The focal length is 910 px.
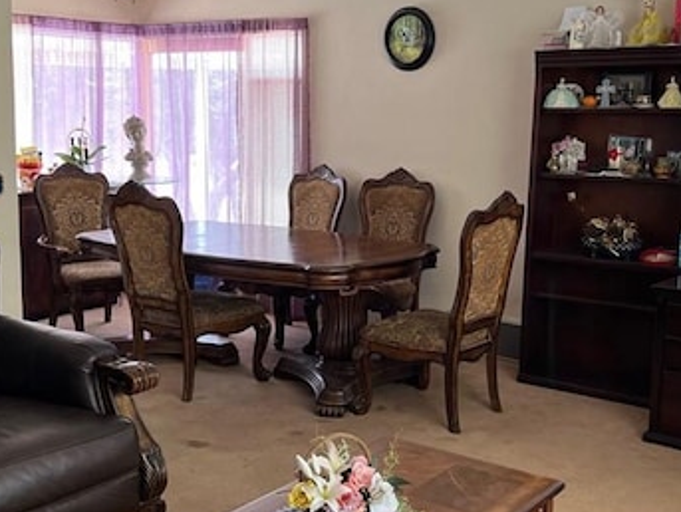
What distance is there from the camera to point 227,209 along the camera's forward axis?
6818mm

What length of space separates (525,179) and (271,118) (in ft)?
6.68

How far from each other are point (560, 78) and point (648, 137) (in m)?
0.56

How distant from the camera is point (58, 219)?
18.8 feet

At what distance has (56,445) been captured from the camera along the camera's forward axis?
272 cm

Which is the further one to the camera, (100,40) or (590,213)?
(100,40)

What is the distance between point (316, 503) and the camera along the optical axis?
196 cm

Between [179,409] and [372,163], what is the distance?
222 cm

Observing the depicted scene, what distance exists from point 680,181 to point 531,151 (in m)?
0.87

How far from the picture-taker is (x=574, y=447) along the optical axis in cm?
397

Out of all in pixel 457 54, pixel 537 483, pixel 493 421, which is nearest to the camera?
pixel 537 483

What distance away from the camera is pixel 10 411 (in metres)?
2.90

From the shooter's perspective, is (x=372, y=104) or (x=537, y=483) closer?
(x=537, y=483)

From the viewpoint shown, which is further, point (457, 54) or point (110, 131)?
point (110, 131)

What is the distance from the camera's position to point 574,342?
485cm

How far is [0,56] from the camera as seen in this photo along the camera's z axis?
373 centimetres

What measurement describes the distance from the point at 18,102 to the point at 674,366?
472cm

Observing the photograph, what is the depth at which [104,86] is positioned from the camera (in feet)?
22.9

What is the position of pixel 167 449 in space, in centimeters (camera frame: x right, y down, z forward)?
(-74, 83, 394)

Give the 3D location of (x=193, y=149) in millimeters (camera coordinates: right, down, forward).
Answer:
(-1115, -809, 6952)

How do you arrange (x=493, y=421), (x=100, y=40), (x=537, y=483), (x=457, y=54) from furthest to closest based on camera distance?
(x=100, y=40)
(x=457, y=54)
(x=493, y=421)
(x=537, y=483)

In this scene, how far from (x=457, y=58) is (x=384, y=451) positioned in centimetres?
314

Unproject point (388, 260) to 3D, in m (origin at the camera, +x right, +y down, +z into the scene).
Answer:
(0.23, 0.02, 4.35)
